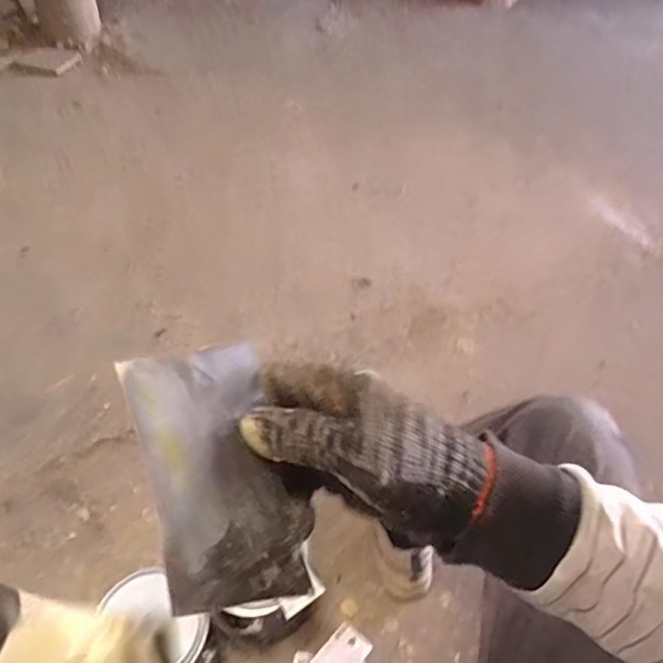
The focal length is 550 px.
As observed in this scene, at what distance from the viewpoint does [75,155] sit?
1.61m

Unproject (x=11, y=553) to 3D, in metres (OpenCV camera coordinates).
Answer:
(-0.521, 0.362, 0.902)

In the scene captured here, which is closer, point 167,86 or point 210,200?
point 210,200

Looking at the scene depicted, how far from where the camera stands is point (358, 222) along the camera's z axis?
1.53 m

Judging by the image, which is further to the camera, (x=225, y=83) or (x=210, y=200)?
(x=225, y=83)

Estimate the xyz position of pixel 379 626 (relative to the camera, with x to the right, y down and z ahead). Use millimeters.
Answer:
(73, 451, 846)

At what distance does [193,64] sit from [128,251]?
0.81 m

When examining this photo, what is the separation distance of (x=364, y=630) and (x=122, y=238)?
111.3 cm

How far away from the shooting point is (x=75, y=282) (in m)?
1.31

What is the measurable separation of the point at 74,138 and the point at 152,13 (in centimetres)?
60.0

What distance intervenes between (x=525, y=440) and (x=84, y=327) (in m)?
1.00

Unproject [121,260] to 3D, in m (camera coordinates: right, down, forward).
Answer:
(-0.524, -0.177, 1.380)

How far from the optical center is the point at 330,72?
1.90 m

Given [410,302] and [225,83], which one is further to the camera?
[225,83]

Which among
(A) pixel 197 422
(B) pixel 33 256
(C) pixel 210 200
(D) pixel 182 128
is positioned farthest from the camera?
(D) pixel 182 128

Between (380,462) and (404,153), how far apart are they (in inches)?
59.92

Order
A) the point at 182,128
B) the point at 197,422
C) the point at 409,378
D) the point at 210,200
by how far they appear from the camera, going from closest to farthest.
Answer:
the point at 197,422 → the point at 409,378 → the point at 210,200 → the point at 182,128

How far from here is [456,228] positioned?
1.52 meters

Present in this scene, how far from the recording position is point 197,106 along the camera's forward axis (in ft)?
5.87

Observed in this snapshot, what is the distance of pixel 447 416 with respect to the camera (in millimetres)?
1142

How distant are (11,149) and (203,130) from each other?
0.55 metres

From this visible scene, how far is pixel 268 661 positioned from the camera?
0.81 m

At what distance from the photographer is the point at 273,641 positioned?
0.82 metres
